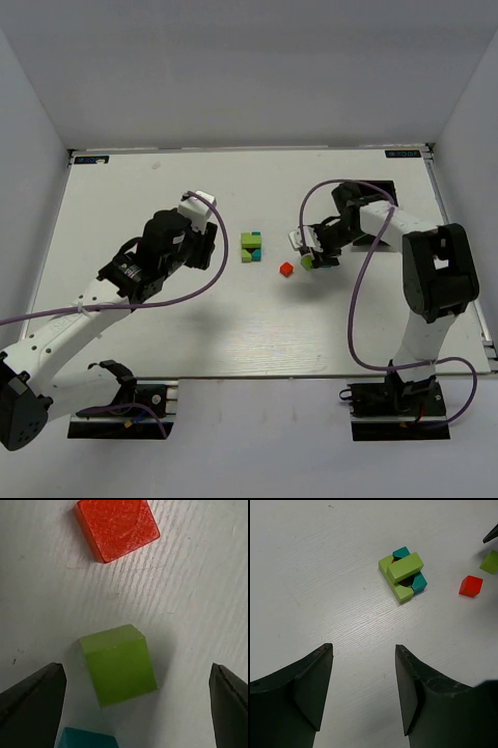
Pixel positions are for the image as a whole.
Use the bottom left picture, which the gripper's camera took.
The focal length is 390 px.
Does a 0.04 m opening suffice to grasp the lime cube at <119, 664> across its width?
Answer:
yes
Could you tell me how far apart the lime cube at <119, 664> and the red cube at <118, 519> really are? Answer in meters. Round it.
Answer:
approx. 0.06 m
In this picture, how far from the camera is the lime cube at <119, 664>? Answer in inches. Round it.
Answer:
approx. 6 in
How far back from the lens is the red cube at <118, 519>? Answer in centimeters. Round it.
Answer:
approx. 14 cm
